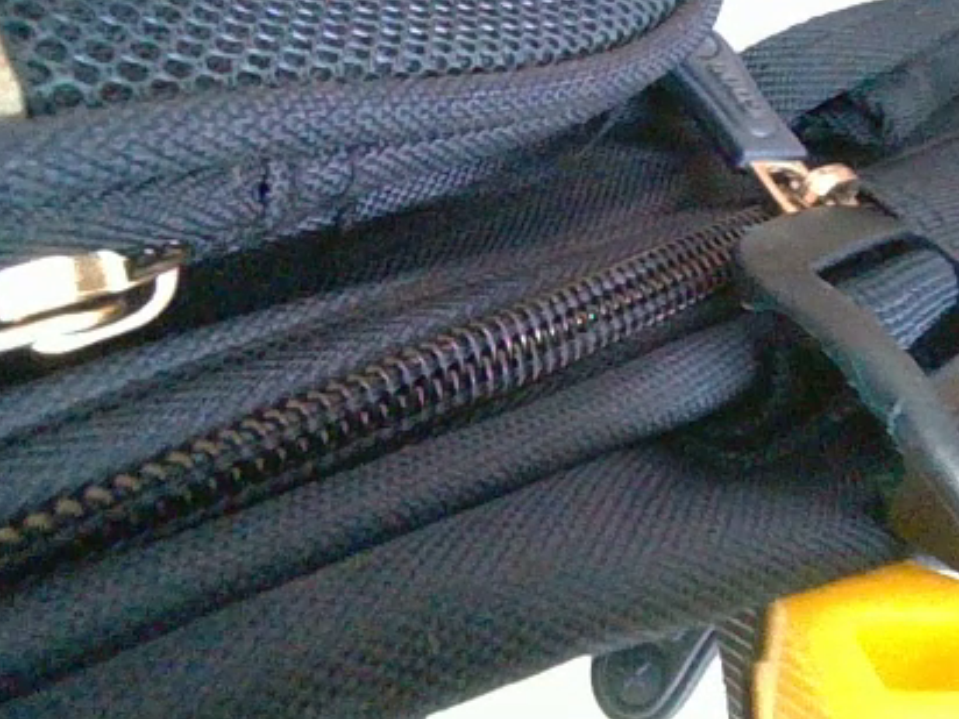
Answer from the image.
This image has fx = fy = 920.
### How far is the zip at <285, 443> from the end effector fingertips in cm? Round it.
3

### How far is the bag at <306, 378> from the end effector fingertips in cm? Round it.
4

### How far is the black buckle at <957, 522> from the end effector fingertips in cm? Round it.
4

